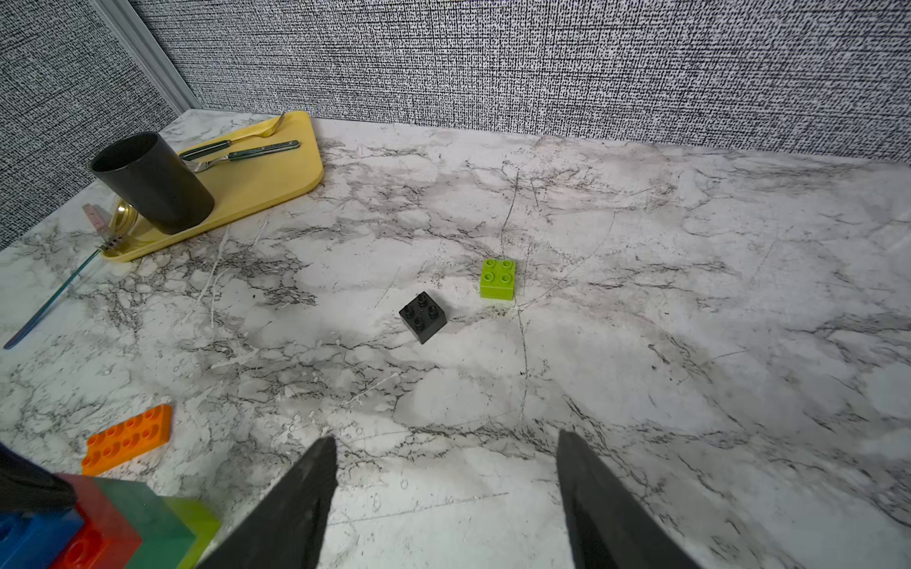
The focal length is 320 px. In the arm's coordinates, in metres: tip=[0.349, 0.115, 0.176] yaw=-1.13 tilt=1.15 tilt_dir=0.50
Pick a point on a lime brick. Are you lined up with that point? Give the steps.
Lime brick: pixel (498, 269)
Going straight down, the gripper lands at: (476, 511)
Offset right in the image ≈ 0.032 m
Offset up in the image ≈ 0.182 m
Image right, in the arm's axes = (cos(yaw), sin(yaw)) = (cos(-1.13), sin(-1.13)) = (0.427, -0.904)
Image up, in the arm's axes = (-sin(yaw), cos(yaw)) = (0.904, 0.427)
Move = offset right × image right + offset up × image up = 0.032 × (0.427, -0.904) + 0.182 × (0.904, 0.427) = (0.178, 0.049) m
Goal = tip + move = (0.349, 0.115) + (0.178, 0.049) = (0.527, 0.164) m
Length of the move = √(0.178² + 0.049²) = 0.185 m
Lined up (within 0.02 m)? 0.185 ≥ 0.02, so no
